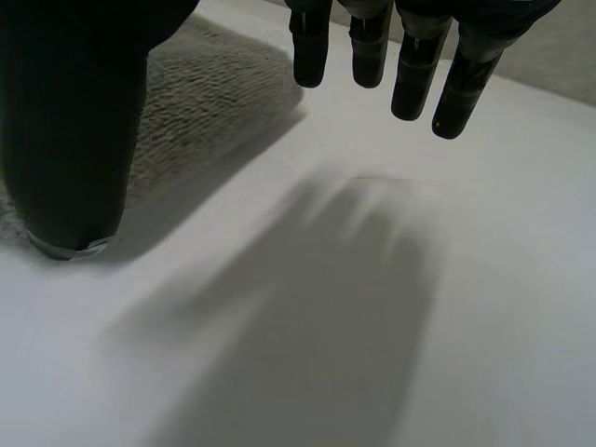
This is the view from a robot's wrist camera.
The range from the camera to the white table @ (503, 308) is 181 mm.
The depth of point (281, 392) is 131 mm.
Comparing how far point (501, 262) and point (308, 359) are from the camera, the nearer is point (308, 359).
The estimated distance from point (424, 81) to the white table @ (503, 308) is 120 mm.
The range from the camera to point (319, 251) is 188 mm.
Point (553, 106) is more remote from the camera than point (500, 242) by 298 mm.
